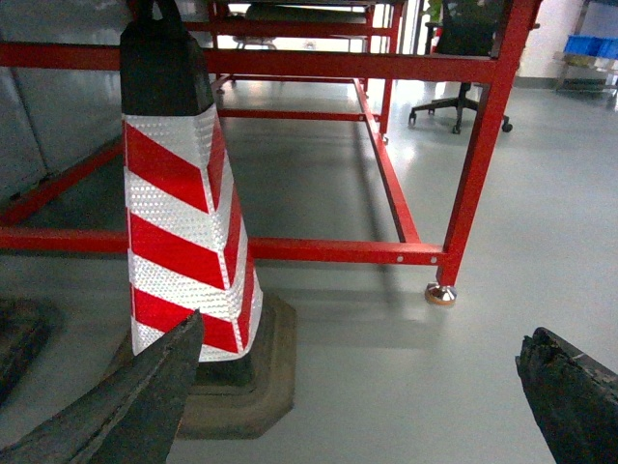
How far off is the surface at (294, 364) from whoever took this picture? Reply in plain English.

About 75.6 centimeters.

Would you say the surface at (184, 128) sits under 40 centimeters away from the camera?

no

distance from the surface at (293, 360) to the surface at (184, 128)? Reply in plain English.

About 47.9 centimeters.

